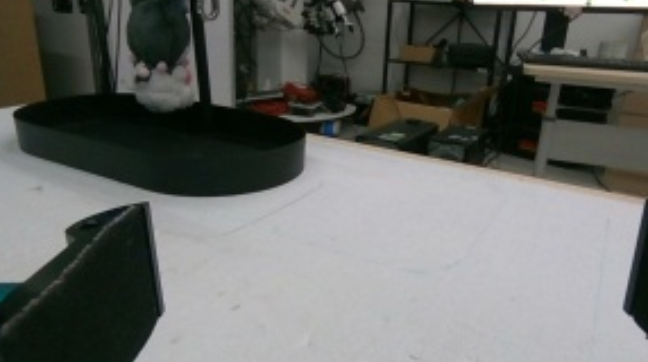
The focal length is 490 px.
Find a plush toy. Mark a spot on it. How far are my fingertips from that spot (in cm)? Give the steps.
Where the fingertips would meet: at (379, 229), depth: about 11.2 cm
Plush toy: at (157, 26), depth: about 44.6 cm
Forward = object depth - fingertip depth = 44.6 - 11.2 = 33.4 cm
Right of the fingertips: about -17.5 cm
Down from the fingertips: about -16.5 cm
Straight-line distance = sqrt(forward^2 + right^2 + down^2) = sqrt(33.4^2 + (-17.5)^2 + (-16.5)^2) = 41.2 cm
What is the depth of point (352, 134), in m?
3.096
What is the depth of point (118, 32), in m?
1.691
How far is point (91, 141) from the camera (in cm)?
37.7
